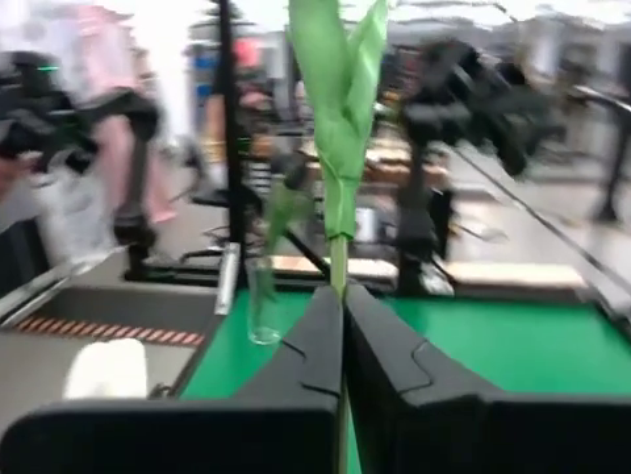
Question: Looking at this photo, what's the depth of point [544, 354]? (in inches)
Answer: 29.2 in

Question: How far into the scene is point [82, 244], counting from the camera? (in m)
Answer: 3.369 m

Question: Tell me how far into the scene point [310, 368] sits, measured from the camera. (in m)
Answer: 0.065 m

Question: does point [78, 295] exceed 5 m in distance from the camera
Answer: no

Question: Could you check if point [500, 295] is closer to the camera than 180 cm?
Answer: yes

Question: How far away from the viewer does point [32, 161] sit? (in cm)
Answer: 57.5 cm

